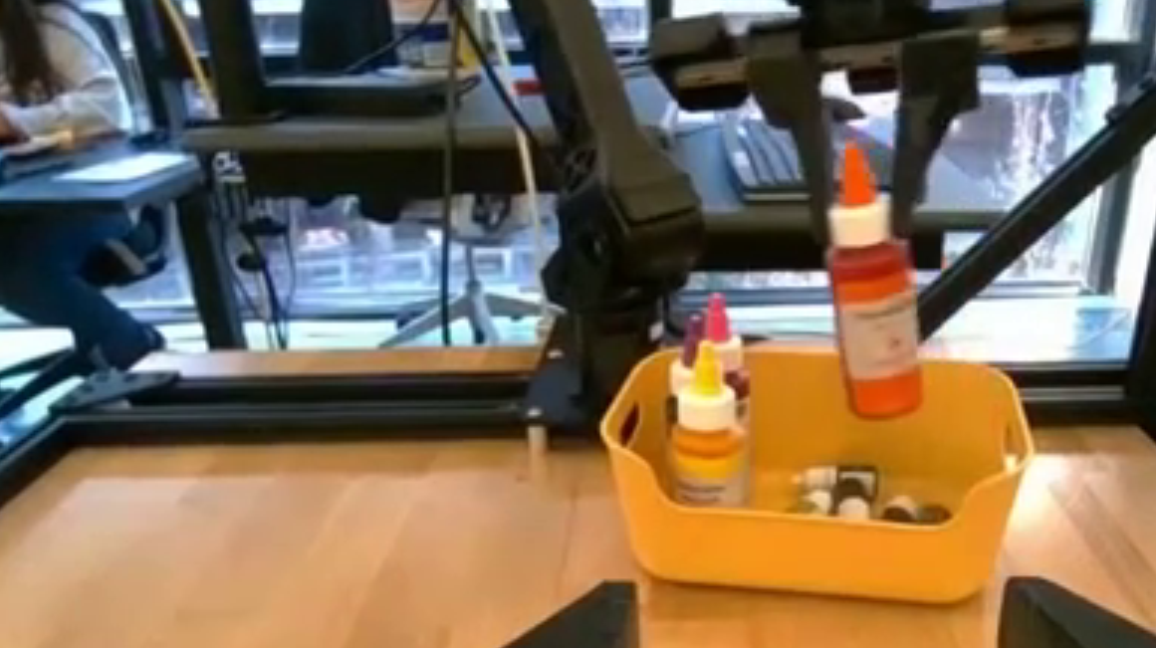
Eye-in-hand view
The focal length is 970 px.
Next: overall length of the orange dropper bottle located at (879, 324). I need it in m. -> 0.117 m
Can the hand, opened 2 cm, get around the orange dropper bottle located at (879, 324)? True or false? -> false
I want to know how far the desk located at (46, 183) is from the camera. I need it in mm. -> 1657 mm
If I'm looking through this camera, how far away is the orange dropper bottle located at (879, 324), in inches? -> 16.5 in
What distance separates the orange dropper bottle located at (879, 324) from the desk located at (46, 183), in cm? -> 178.9 cm
